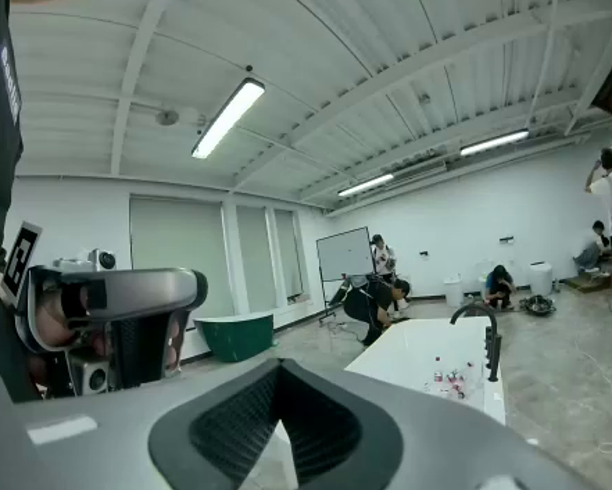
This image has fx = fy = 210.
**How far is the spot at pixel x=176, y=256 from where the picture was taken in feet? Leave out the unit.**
10.0

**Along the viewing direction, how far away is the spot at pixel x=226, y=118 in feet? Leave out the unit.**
5.7

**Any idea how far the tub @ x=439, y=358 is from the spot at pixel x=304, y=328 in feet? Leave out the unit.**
10.2

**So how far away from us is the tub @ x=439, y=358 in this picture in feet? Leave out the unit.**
4.4

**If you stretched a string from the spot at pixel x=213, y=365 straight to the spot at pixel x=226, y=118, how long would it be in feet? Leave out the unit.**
10.2

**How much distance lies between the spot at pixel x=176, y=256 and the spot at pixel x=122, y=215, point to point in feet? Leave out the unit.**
3.5

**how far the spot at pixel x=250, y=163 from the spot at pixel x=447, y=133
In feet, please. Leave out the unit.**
10.6

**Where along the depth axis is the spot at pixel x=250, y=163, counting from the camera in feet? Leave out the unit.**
10.7

